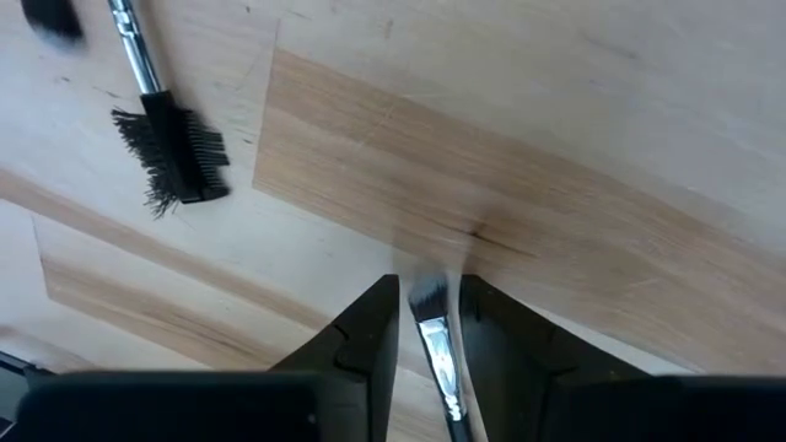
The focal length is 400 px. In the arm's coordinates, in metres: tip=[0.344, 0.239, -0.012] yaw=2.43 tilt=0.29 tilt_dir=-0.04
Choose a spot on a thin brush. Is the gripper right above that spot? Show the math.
Thin brush: at (53, 31)
Going straight down, the gripper lands at: (431, 290)
Error right in the image ~ -0.090 m
Error up in the image ~ 0.063 m
Image right, in the arm's axes = (cos(yaw), sin(yaw)) = (cos(2.43), sin(2.43)) = (-0.757, 0.653)
Image up, in the arm's axes = (-sin(yaw), cos(yaw)) = (-0.653, -0.757)
Move = error right * image right + error up * image up = -0.090 * (-0.757, 0.653) + 0.063 * (-0.653, -0.757) = (0.027, -0.106) m
Target = tip + move = (0.344, 0.239) + (0.027, -0.106) = (0.371, 0.133) m
Length of the move = sqrt(0.027**2 + (-0.106)**2) = 0.109 m
Lined up (within 0.02 m)? 0.109 >= 0.02, so no
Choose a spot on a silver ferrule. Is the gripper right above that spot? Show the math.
Silver ferrule: at (127, 25)
Going straight down, the gripper lands at: (431, 290)
Error right in the image ~ -0.068 m
Error up in the image ~ 0.065 m
Image right, in the arm's axes = (cos(yaw), sin(yaw)) = (cos(2.43), sin(2.43)) = (-0.757, 0.653)
Image up, in the arm's axes = (-sin(yaw), cos(yaw)) = (-0.653, -0.757)
Move = error right * image right + error up * image up = -0.068 * (-0.757, 0.653) + 0.065 * (-0.653, -0.757) = (0.009, -0.094) m
Target = tip + move = (0.344, 0.239) + (0.009, -0.094) = (0.353, 0.145) m
Length of the move = sqrt(0.009**2 + (-0.094)**2) = 0.094 m
Lined up (within 0.02 m)? 0.094 >= 0.02, so no
